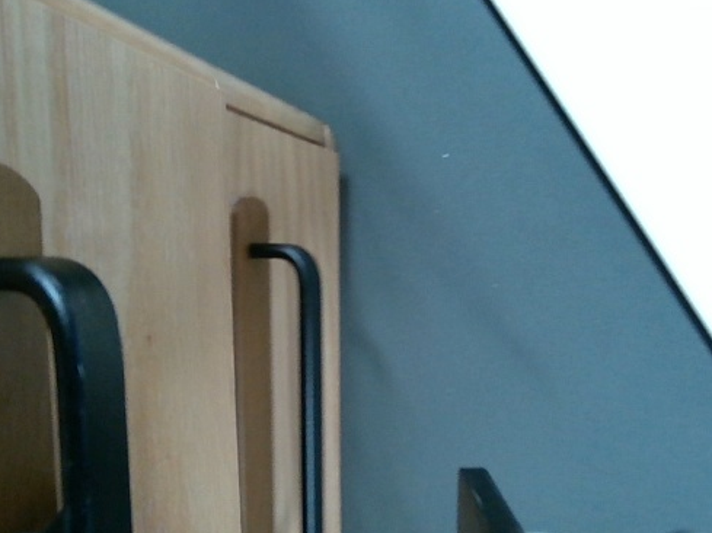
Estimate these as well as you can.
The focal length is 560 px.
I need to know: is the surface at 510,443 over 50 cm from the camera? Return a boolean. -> false
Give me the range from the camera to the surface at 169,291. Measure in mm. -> about 200 mm
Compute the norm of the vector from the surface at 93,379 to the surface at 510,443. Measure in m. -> about 0.300 m
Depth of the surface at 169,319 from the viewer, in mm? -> about 199 mm
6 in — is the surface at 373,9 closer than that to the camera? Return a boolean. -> false
